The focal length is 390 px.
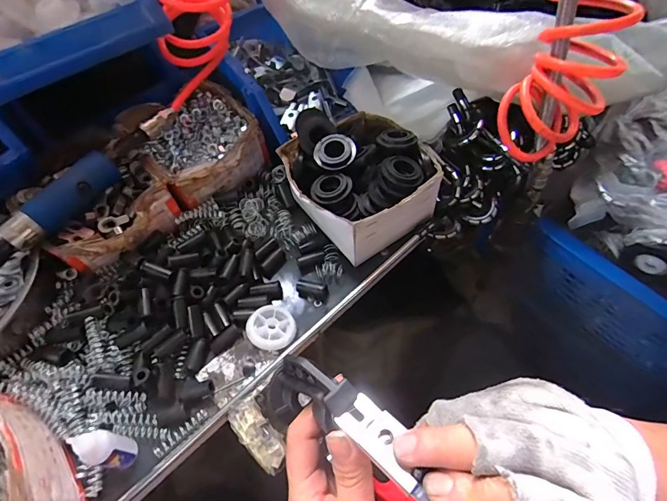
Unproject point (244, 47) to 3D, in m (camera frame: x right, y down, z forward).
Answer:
(-0.131, -0.299, 0.578)

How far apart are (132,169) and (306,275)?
0.813 ft

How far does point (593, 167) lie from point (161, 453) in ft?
1.87

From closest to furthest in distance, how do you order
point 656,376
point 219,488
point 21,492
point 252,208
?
point 21,492 < point 219,488 < point 252,208 < point 656,376

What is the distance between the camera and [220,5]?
47.1 centimetres

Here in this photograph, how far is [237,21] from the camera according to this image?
0.59 meters

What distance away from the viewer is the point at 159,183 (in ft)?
1.47

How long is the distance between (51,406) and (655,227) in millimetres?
649

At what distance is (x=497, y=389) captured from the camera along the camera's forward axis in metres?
0.21

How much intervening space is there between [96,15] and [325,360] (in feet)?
1.72

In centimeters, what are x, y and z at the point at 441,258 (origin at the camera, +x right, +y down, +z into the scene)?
(20.3, 1.6, 73.6)

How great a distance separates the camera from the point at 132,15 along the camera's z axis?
428 mm

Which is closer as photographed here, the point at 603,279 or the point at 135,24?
the point at 135,24

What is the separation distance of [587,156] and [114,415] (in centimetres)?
61.9

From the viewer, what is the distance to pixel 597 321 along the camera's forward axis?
0.62 metres

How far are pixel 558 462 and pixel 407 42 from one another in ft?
1.26

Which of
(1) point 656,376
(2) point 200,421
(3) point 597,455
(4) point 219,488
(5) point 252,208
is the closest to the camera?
(3) point 597,455

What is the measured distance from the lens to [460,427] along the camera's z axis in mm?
178

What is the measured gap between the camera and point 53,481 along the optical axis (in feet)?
1.04

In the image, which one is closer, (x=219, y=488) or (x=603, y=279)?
(x=219, y=488)

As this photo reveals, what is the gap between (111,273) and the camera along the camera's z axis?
0.44m

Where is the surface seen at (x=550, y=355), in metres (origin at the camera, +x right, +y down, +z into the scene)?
(0.394, 0.190, 0.713)

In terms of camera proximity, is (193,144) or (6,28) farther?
(193,144)
